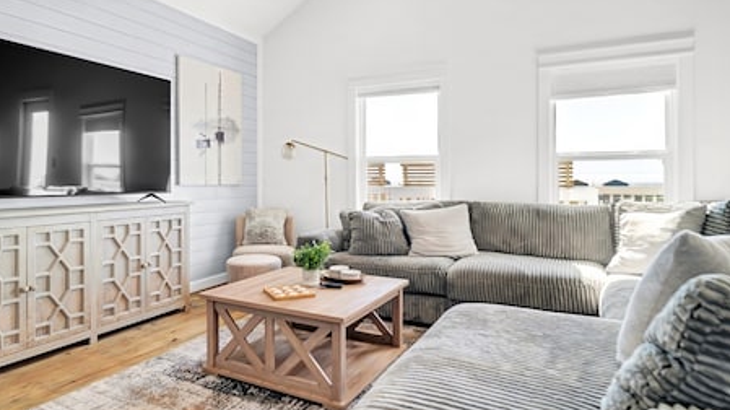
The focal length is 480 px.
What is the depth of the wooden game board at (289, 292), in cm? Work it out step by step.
Endpoints: (264, 293), (316, 290)
True size ≈ 27.2 cm
Apparent size = √((316 − 264)² + (293 − 290)²) = 52 px
Distance = focal length × true size ÷ apparent size = 480 × 27.2 ÷ 52 = 251.1 cm
